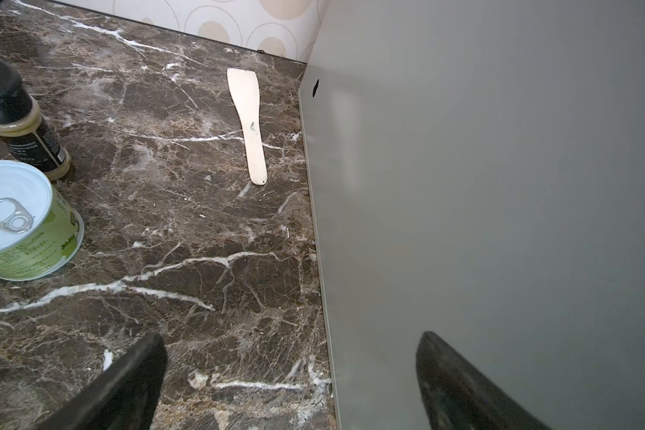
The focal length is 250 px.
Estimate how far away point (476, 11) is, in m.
0.135
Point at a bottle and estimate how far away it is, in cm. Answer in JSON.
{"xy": [27, 136], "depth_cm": 21.6}
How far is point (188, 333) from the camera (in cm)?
23.8
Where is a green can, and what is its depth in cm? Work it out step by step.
Pixel: (7, 226)
Edges: (7, 160), (7, 279)
Span in pixels = 279 - 160 = 119 px
Physical span: about 9.1 cm
Depth = focal length * physical span / span in pixels = 250 * 9.1 / 119 = 19.1 cm
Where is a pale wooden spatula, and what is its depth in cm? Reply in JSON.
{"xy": [241, 78], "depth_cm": 41.9}
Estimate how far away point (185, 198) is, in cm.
29.8
